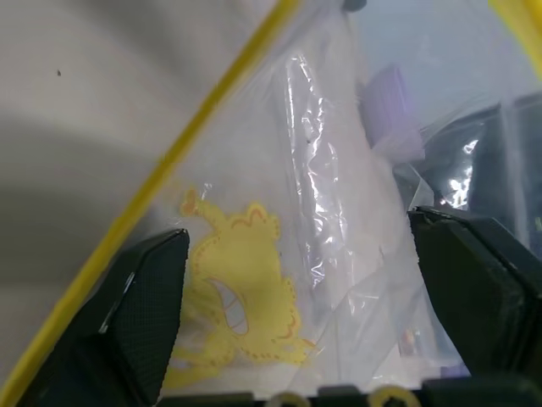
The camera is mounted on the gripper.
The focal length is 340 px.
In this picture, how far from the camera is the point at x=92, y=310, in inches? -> Its depth is about 2.5 inches.
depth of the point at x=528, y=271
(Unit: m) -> I'd say 0.060 metres.
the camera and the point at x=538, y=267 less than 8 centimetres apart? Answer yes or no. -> yes
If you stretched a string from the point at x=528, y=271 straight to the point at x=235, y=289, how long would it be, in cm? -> It comes to 9.2 centimetres.
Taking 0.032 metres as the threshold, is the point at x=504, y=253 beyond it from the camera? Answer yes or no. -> yes
